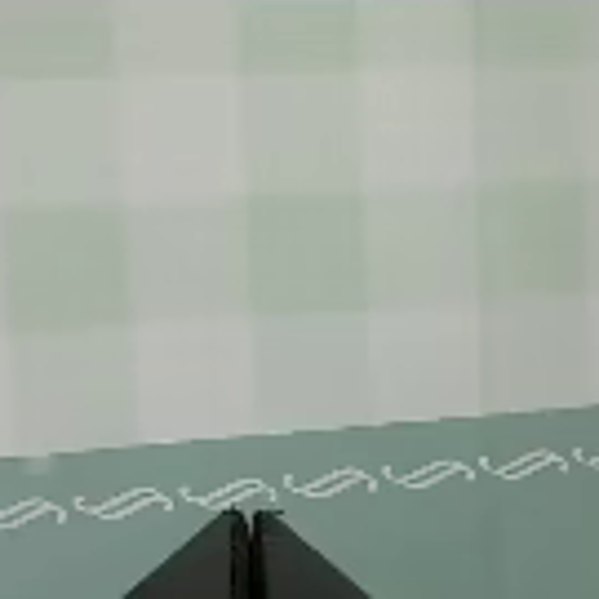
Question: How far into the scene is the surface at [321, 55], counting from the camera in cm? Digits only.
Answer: 34.6

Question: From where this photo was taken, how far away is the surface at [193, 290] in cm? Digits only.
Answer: 34.3

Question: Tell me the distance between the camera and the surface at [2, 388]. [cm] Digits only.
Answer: 33.2

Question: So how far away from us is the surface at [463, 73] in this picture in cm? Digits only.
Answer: 35.7

